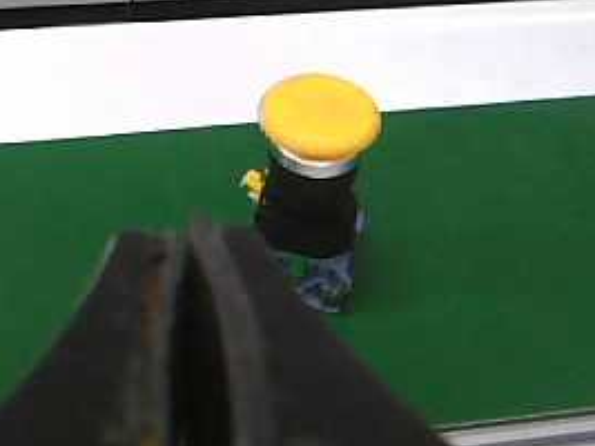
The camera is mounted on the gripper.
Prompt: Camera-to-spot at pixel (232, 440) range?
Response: Roughly 8.3 cm.

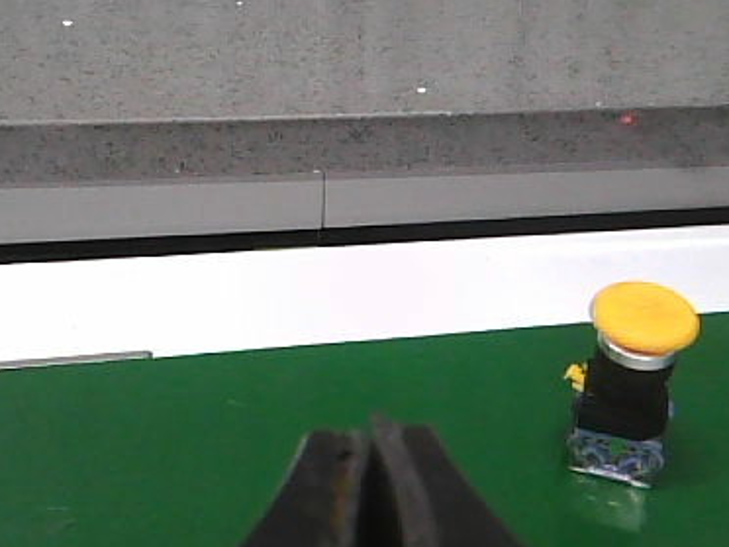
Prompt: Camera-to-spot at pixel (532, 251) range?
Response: Roughly 63.3 cm.

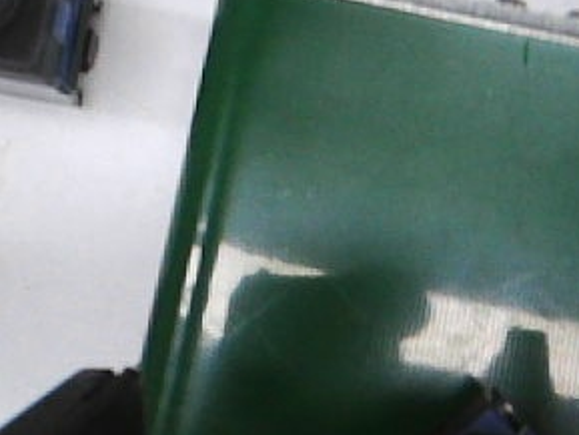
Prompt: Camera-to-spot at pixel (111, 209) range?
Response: Roughly 26.1 cm.

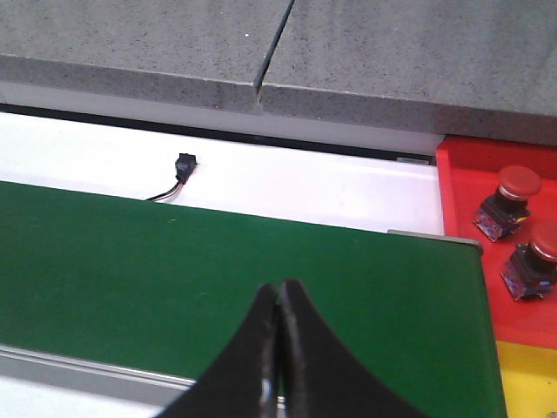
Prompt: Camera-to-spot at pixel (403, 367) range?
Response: Roughly 29.5 cm.

